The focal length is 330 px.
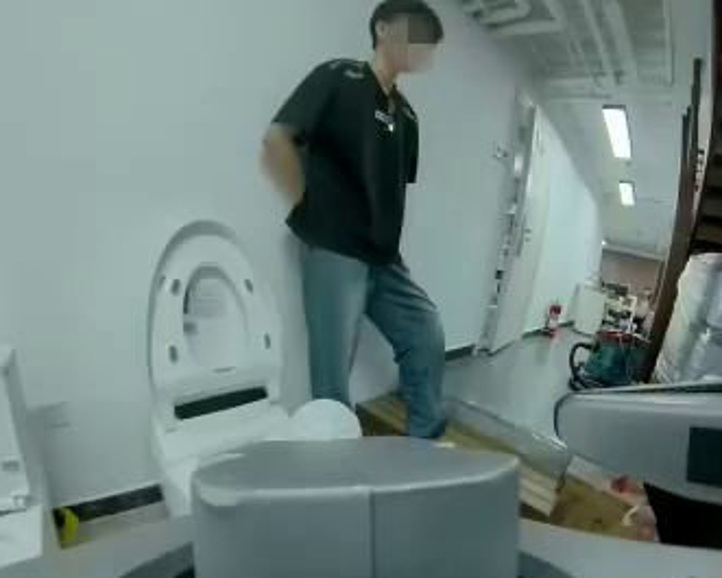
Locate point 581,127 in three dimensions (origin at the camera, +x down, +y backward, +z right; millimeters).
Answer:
(-1912, -3329, 2526)

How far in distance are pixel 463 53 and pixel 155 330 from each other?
214.6 cm

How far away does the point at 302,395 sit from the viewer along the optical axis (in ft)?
4.461

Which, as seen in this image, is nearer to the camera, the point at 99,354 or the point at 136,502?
the point at 99,354

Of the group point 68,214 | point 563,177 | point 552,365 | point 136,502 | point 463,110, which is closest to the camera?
point 68,214

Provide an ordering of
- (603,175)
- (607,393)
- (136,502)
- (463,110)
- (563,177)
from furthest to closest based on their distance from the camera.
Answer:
(603,175) > (563,177) > (463,110) > (136,502) > (607,393)

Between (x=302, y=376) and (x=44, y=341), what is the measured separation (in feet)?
3.096

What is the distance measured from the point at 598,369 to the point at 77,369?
9.977ft

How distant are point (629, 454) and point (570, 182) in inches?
169.95

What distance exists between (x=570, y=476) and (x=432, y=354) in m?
0.746

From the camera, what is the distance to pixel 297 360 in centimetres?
131.0

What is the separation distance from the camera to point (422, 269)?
1.781 m

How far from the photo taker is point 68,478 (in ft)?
2.331

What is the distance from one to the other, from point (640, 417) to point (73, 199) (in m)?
1.081

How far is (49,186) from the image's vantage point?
0.640 m

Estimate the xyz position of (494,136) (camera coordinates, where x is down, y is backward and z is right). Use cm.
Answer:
(-105.3, -212.4, 90.4)

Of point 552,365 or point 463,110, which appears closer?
point 463,110

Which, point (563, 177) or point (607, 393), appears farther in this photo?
point (563, 177)

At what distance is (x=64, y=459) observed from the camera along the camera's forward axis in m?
0.703

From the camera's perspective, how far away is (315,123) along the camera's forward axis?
3.179ft

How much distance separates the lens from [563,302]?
13.612 ft

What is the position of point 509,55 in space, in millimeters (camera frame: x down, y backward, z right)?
(-1750, -2141, 1101)

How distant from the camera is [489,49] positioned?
6.388 ft
